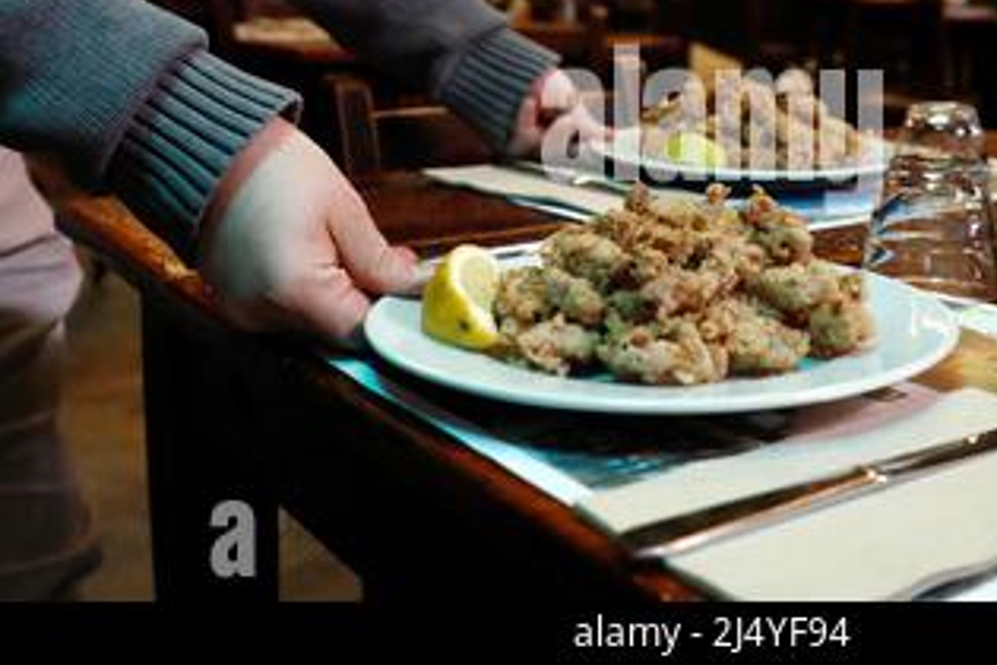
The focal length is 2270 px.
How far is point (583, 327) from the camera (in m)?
1.006
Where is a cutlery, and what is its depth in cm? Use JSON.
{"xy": [868, 479], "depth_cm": 89.3}
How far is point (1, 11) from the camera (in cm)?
103.4
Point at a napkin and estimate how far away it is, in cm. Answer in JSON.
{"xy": [903, 511], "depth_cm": 86.7}
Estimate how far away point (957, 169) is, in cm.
128.9
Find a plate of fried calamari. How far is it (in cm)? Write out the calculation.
Position in the image: (666, 315)
Edge pixels: (368, 321), (951, 315)
Size in the image = sqrt((951 - 368)**2 + (321 - 315)**2) = 583 px
Actual size ~ 25.9 cm
Distance from the camera = focal length * actual size / size in the image = 2270 * 25.9 / 583 = 100.8 cm
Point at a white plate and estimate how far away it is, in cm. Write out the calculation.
Position in the image: (792, 391)
Edge pixels: (387, 359), (957, 340)
Size in the image = sqrt((957 - 387)**2 + (359 - 340)**2) = 570 px
Actual size ~ 24.7 cm
Distance from the camera = focal length * actual size / size in the image = 2270 * 24.7 / 570 = 98.4 cm
